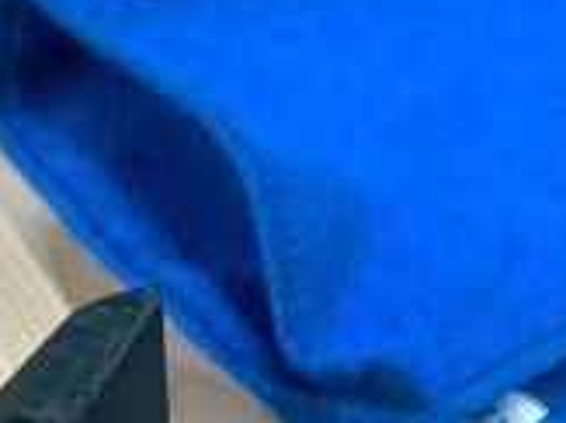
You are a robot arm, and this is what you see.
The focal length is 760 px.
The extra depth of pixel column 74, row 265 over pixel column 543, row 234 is 4.0 centimeters.
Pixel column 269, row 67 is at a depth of 18.7 centimeters.
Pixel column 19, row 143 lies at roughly 17.1 centimeters from the camera.
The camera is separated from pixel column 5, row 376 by 16.9 centimeters.
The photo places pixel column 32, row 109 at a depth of 17.5 centimeters.
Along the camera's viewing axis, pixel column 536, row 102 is 17.2 centimeters out.
